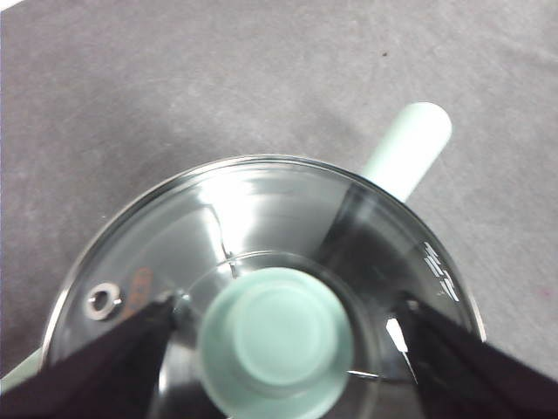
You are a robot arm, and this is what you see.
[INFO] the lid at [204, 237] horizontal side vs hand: Left
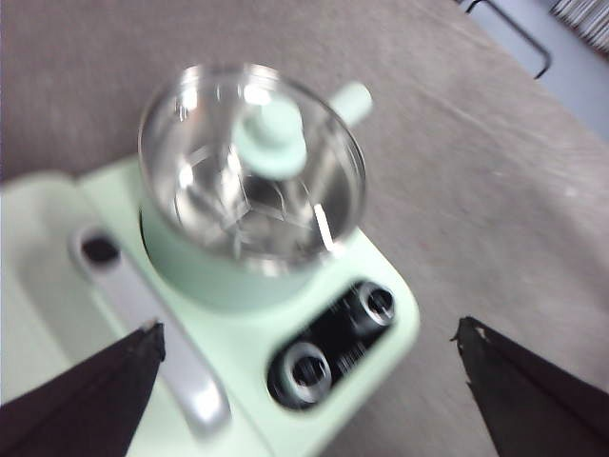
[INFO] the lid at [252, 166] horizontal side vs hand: Left
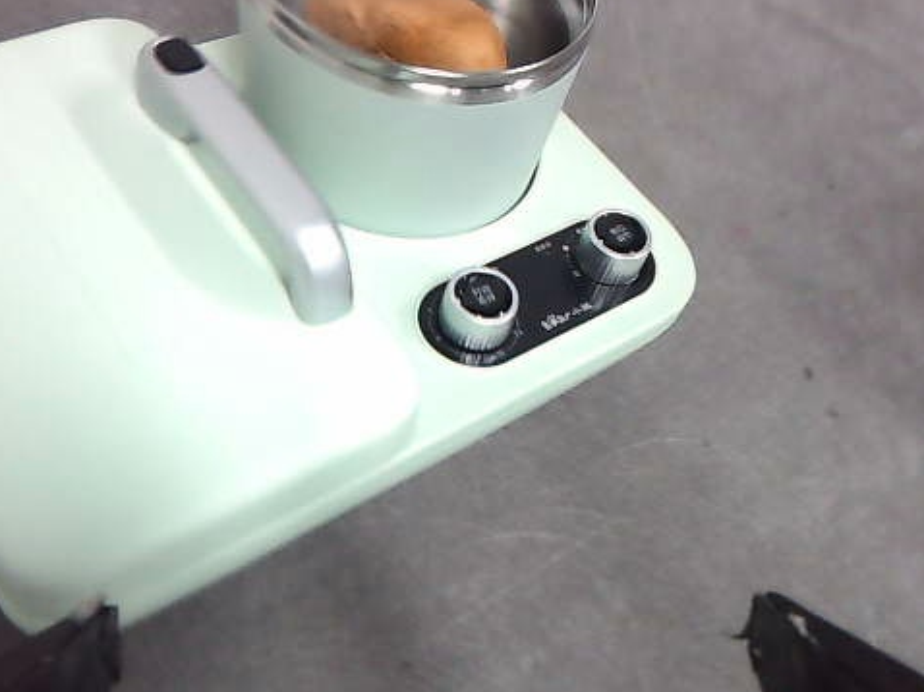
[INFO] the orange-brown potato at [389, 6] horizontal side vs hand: Left
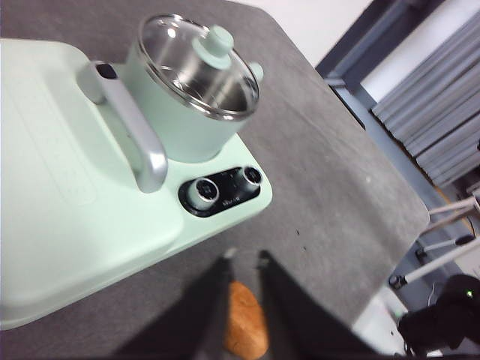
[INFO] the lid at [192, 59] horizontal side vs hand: Left
